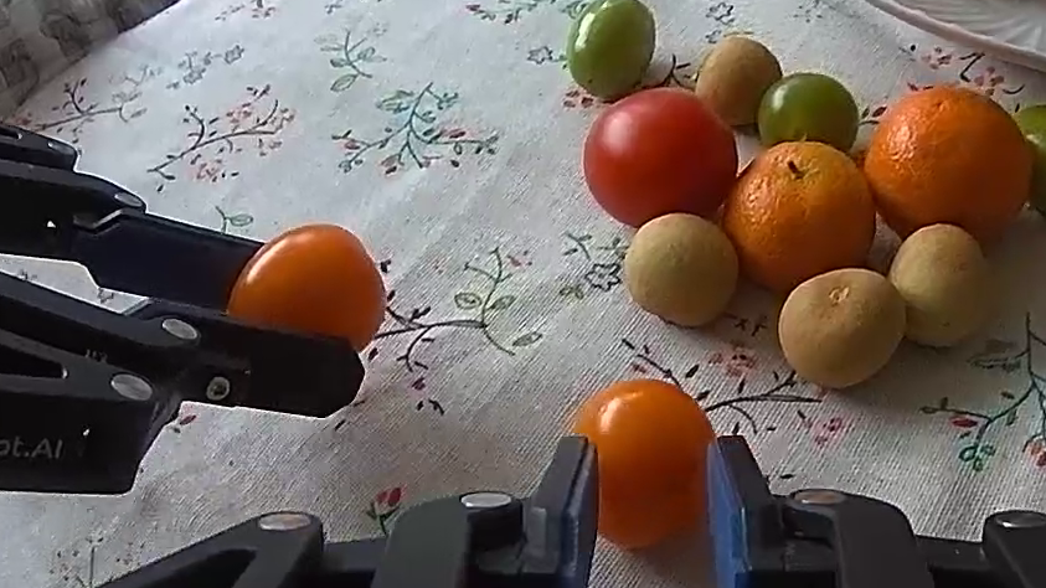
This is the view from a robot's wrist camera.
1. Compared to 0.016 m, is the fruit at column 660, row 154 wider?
yes
